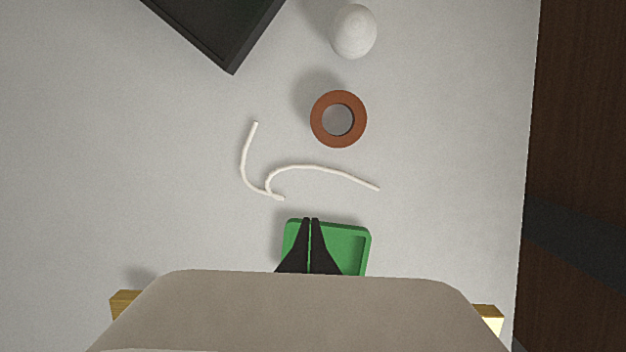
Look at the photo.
[request] Which is the shorter reach from the fingertips, the ball or the roll of tape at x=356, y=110? Tell me briefly.
[reply] Nearer: the roll of tape
[request] Relative to the gripper, is the tray at x=338, y=242 on the left?
[reply] No
[request] For alignment with the surface at x=67, y=285, is a rightward move of the end effector required?
[reply] No
[request] From fingertips to the surface at x=346, y=221, what's the distance? In m, please. Tell me briefly.
[reply] My estimate: 0.118m.
